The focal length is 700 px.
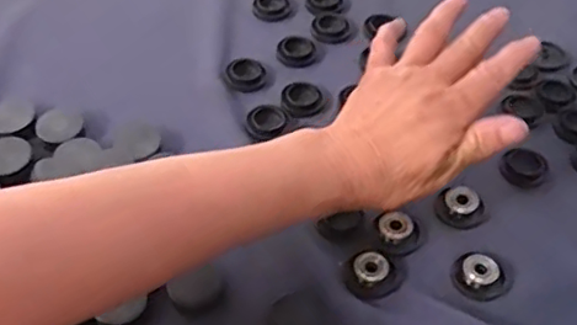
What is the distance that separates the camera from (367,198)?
40.5 cm

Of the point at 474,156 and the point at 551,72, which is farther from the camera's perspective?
the point at 551,72

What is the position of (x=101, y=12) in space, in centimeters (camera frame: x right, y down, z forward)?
(-16.0, -12.8, 59.2)

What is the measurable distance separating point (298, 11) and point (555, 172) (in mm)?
252

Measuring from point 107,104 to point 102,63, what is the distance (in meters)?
0.043

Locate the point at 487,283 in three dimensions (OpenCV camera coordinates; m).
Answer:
(0.124, 0.076, 0.440)

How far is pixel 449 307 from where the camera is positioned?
434 millimetres

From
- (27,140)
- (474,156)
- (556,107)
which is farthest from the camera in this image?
(556,107)

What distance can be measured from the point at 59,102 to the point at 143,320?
0.204 m

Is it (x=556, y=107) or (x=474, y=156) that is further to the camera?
(x=556, y=107)

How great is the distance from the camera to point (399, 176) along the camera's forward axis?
40.5cm

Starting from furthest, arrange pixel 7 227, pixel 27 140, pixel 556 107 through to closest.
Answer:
pixel 556 107 → pixel 27 140 → pixel 7 227

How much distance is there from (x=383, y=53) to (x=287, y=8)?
170mm

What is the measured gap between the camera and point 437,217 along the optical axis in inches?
18.91

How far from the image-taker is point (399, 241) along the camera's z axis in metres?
0.461

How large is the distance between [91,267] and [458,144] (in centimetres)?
21.7

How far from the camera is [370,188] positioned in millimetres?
403

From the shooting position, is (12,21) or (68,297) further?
(12,21)

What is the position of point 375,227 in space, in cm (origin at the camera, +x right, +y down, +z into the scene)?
(5.8, 4.3, 46.7)

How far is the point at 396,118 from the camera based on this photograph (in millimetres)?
415

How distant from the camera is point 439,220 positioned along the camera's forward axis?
1.567ft

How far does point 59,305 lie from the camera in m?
0.319

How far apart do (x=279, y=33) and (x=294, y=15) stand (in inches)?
0.94
